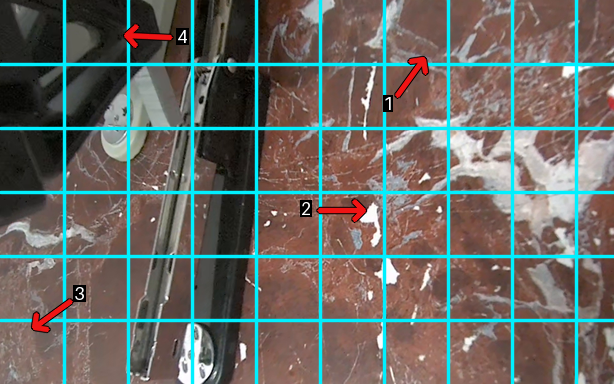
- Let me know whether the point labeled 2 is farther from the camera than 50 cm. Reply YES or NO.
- NO
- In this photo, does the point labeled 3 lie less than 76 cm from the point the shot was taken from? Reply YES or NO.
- YES
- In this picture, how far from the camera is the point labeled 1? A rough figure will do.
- 19 cm
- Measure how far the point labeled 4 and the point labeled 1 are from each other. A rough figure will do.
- 11 cm
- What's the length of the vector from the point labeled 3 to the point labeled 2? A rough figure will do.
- 26 cm
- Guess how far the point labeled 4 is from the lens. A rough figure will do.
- 18 cm
